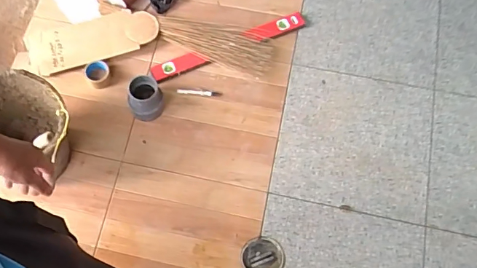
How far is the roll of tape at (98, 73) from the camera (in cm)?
143.1
